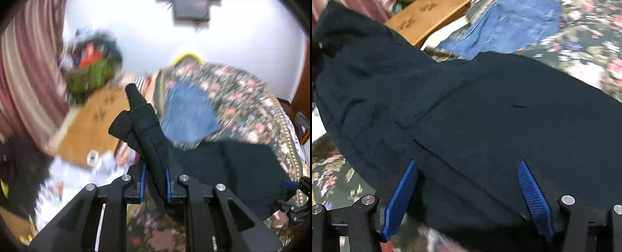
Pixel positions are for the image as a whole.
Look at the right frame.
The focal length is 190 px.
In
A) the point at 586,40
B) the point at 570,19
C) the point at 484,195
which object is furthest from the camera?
the point at 570,19

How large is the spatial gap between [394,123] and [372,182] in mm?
55

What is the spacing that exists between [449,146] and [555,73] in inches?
5.90

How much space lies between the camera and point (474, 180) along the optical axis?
0.12 metres

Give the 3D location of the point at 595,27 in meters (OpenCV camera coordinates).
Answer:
(0.232, -0.172, 0.245)

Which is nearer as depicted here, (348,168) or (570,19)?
(348,168)

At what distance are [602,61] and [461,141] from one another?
0.801ft

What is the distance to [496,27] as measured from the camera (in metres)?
0.43

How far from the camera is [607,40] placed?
23.2 cm

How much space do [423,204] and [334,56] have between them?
0.678 ft

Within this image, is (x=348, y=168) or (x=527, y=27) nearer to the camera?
(x=348, y=168)

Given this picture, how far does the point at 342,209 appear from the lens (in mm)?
69

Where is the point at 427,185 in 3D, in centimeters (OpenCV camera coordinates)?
(-2.8, 4.3, 12.8)

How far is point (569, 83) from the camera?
0.610ft

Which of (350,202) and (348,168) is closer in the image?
(350,202)

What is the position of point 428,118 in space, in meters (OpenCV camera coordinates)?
(-0.034, -0.007, 0.163)

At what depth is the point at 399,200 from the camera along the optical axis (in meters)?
0.08

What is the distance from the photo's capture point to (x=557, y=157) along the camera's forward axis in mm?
137

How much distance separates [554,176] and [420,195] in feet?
0.32

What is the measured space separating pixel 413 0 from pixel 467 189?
70.24 inches

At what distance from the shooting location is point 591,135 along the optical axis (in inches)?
5.71

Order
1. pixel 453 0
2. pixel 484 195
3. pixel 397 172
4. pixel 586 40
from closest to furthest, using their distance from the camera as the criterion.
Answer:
1. pixel 397 172
2. pixel 484 195
3. pixel 586 40
4. pixel 453 0

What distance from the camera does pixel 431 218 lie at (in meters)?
0.11
